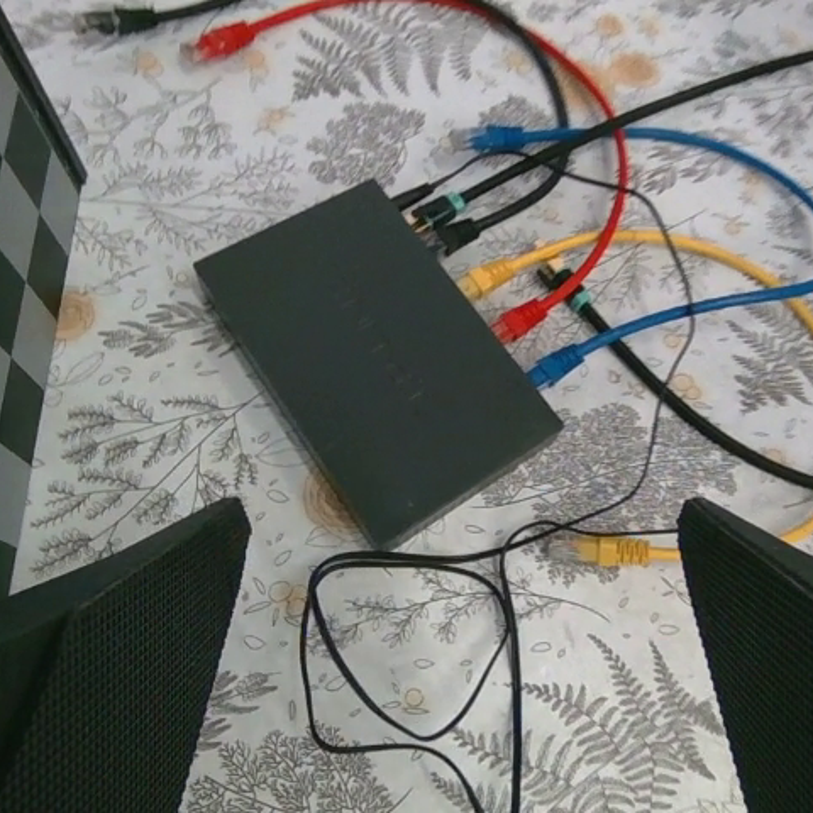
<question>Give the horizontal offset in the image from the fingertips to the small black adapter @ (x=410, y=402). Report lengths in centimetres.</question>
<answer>Left 2.7 cm.</answer>
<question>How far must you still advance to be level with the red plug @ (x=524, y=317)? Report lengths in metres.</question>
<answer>Roughly 0.183 m.</answer>
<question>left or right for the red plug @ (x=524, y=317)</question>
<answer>Right.</answer>
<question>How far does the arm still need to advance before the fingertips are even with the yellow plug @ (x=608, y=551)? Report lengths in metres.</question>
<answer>Roughly 0.078 m.</answer>
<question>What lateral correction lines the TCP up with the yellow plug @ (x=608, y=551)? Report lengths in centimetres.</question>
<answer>Right 6.0 cm.</answer>
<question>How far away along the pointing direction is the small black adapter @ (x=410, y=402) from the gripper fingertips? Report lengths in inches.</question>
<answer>Roughly 5.2 in.</answer>
